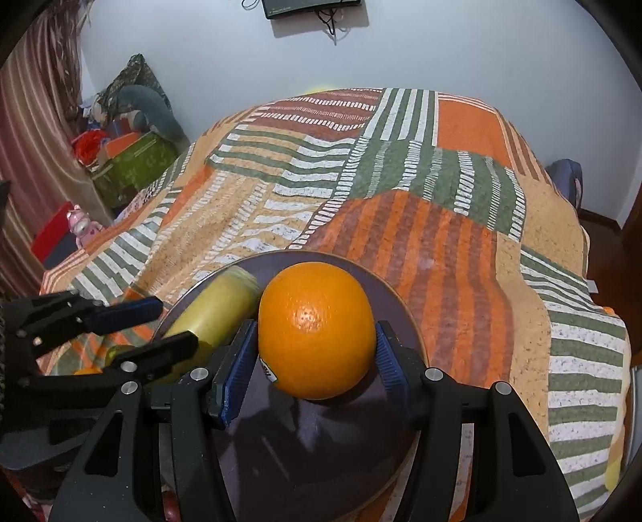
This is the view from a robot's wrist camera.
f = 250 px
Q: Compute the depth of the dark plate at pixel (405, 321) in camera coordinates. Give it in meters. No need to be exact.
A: Roughly 0.13 m.
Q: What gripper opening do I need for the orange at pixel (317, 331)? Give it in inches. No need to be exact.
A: Roughly 2 in.
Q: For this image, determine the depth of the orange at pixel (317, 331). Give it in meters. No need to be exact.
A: Roughly 0.09 m.
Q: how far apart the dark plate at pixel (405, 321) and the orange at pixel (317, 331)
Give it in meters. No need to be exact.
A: Roughly 0.06 m.
